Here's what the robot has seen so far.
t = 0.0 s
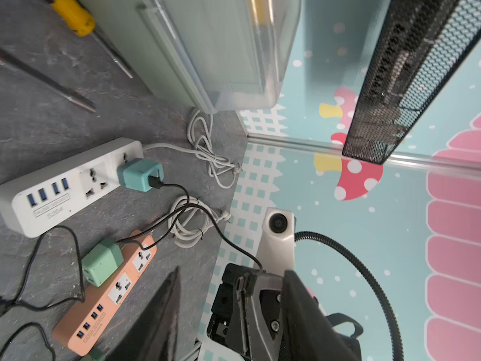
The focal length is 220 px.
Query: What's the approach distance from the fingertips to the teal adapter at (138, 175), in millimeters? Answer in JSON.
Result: {"estimate_mm": 182}
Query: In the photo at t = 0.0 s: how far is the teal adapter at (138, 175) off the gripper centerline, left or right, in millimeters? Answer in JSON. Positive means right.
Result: {"right_mm": -117}
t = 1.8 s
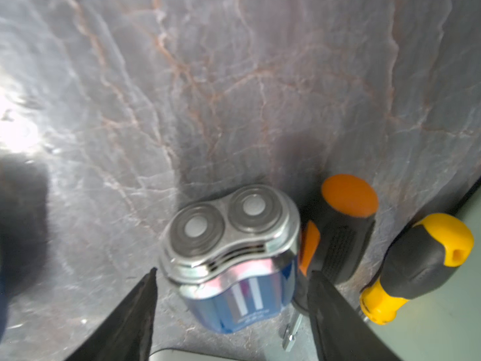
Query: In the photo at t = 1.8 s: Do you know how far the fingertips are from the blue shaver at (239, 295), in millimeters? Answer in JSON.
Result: {"estimate_mm": 11}
